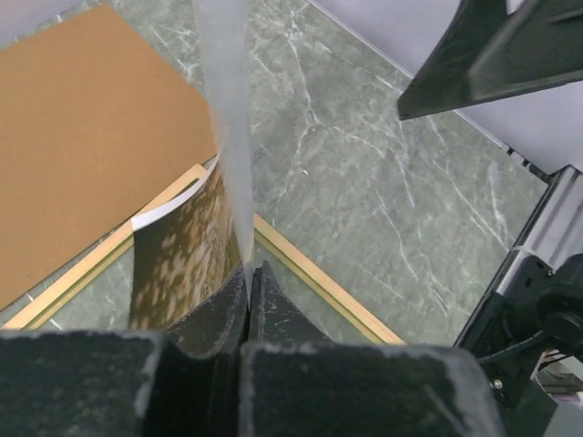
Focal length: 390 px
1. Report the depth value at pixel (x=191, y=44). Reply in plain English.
Pixel (x=191, y=44) sits 22.9 inches from the camera.
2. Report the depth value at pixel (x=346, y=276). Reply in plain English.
Pixel (x=346, y=276) sits 19.2 inches from the camera.
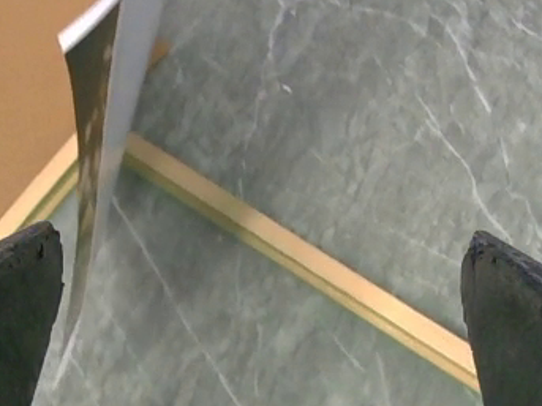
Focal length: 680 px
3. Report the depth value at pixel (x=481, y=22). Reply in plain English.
Pixel (x=481, y=22) sits 21.4 inches from the camera.
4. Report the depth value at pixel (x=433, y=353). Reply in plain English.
Pixel (x=433, y=353) sits 17.5 inches from the camera.
